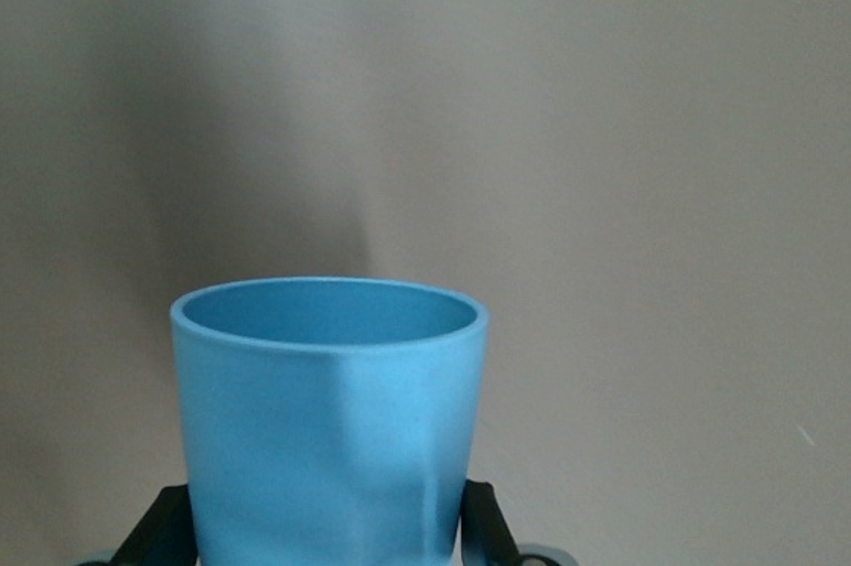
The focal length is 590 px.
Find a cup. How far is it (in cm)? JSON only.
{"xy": [328, 390], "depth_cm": 11.5}
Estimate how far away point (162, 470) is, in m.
0.237
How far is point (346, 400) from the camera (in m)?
0.116
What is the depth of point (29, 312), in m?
0.238
